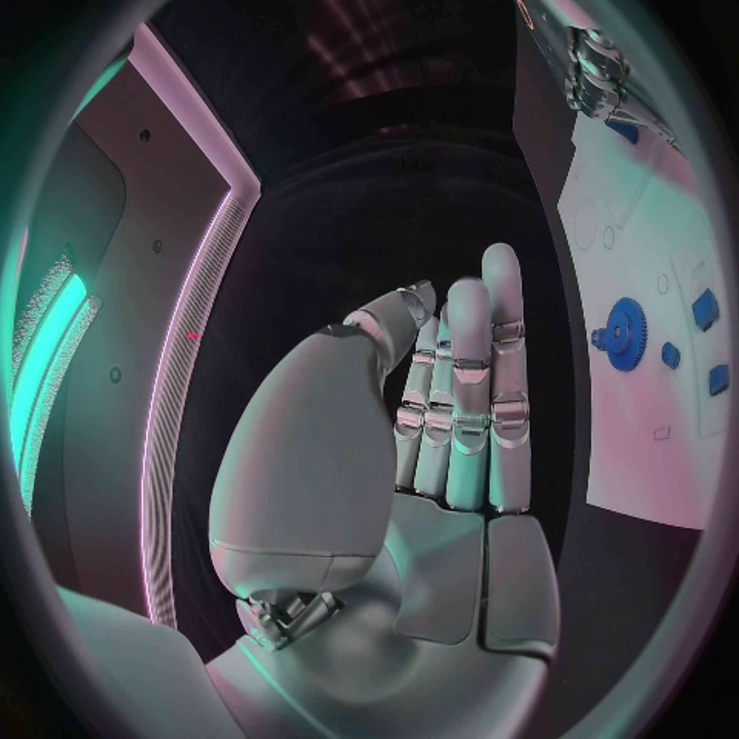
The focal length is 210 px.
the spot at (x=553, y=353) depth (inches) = 15.5
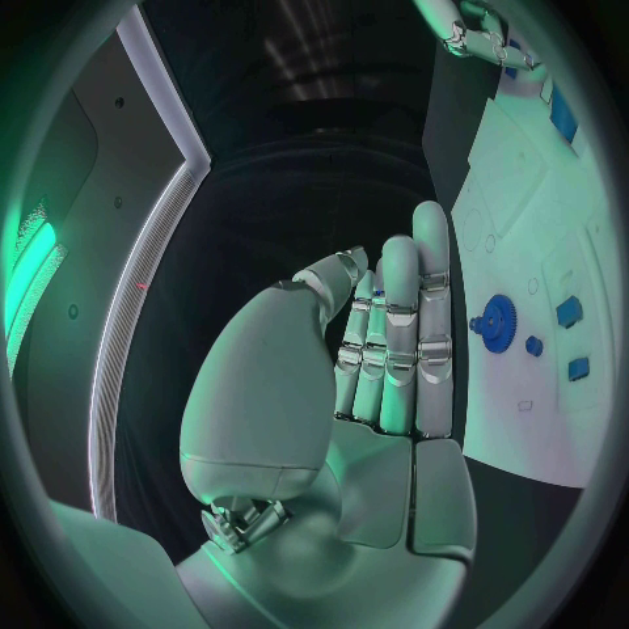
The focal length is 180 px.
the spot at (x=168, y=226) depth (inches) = 43.4
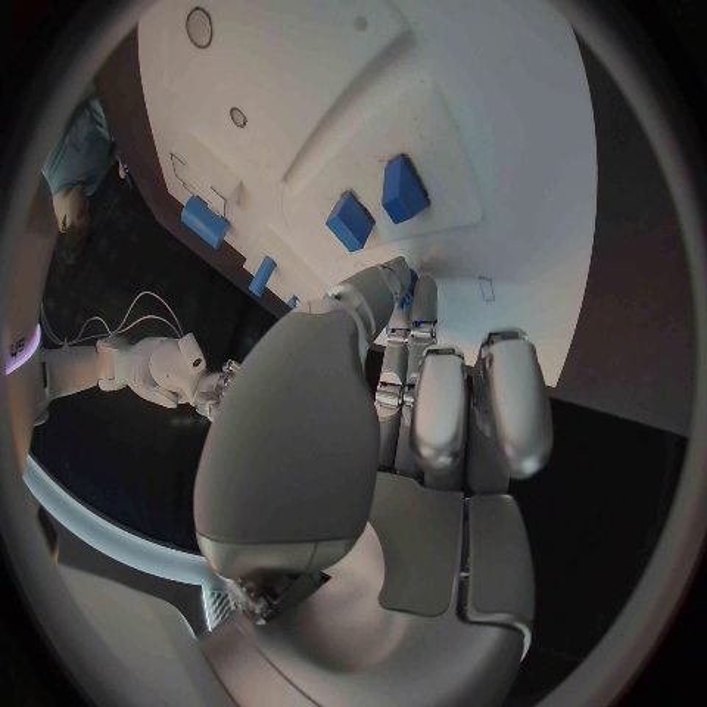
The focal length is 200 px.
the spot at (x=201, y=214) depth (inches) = 6.9
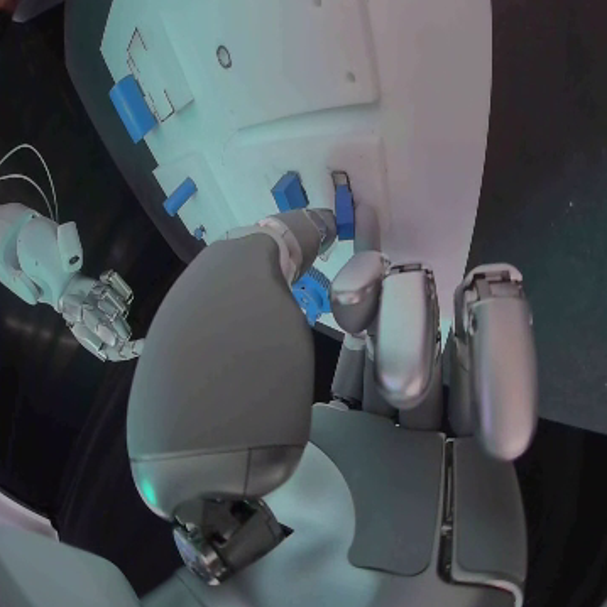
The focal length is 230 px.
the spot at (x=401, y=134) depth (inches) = 3.6
